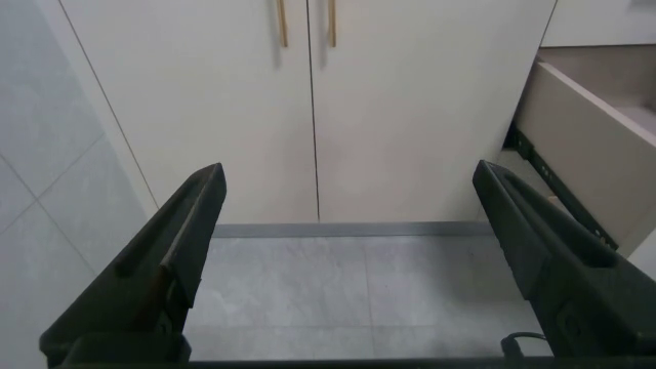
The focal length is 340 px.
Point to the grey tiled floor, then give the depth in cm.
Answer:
(338, 297), 86.5 cm

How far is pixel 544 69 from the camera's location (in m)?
0.61

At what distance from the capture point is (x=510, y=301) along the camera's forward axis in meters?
0.84

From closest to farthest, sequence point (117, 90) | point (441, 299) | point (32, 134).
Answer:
point (32, 134) < point (117, 90) < point (441, 299)

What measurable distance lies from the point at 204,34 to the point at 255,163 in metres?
0.28

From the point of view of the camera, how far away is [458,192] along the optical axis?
815mm

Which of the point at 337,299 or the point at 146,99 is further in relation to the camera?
the point at 337,299

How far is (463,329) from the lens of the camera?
0.80m

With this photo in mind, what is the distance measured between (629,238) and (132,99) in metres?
0.84

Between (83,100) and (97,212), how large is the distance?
22.1cm

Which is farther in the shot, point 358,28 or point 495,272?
point 495,272

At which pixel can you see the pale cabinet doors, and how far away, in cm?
[306, 103], 66.0 cm

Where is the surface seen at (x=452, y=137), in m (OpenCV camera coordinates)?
(0.267, -0.105, 0.715)

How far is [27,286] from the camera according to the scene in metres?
0.55

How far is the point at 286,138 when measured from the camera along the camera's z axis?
2.346ft

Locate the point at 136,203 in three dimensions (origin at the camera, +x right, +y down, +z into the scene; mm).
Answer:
(-455, 38, 812)

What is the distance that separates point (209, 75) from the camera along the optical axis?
2.039ft

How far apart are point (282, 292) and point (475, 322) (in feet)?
1.57

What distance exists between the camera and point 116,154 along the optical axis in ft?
2.41
